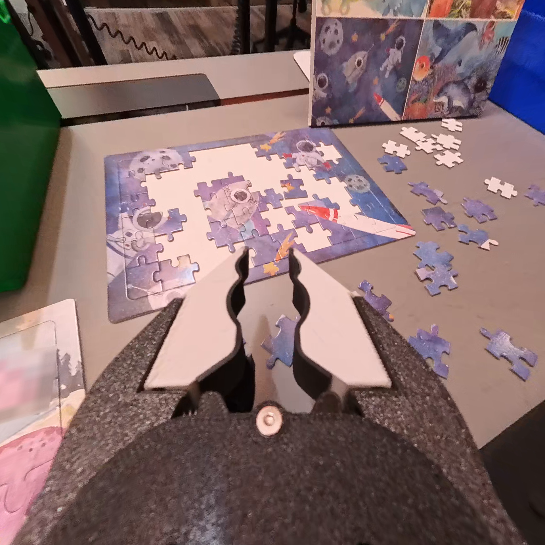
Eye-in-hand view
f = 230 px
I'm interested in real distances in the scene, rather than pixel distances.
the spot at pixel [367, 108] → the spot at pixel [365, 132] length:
3 centimetres
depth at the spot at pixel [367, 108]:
33 centimetres
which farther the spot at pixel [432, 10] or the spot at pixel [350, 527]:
the spot at pixel [432, 10]
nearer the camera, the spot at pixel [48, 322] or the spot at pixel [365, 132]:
the spot at pixel [48, 322]
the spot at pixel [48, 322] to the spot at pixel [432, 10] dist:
54 centimetres
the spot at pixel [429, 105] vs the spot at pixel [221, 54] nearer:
the spot at pixel [429, 105]
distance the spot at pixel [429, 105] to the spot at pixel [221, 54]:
253 centimetres
